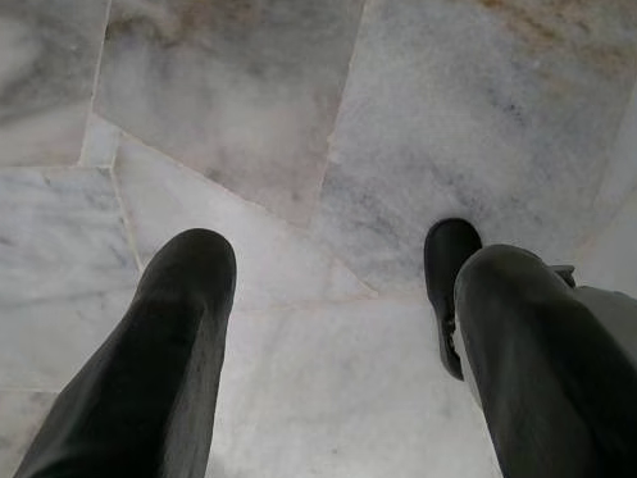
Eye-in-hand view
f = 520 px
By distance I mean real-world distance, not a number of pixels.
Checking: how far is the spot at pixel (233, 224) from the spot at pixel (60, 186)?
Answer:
Approximately 24.1 cm.
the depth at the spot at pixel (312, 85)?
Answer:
The spot at pixel (312, 85) sits about 62.5 cm away.
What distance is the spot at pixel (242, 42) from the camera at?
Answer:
Maybe 62.8 cm.
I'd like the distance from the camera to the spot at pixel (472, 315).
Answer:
About 10.0 cm.
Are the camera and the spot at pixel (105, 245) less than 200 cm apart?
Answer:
yes
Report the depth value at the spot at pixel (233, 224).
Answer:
Looks like 65.6 cm.
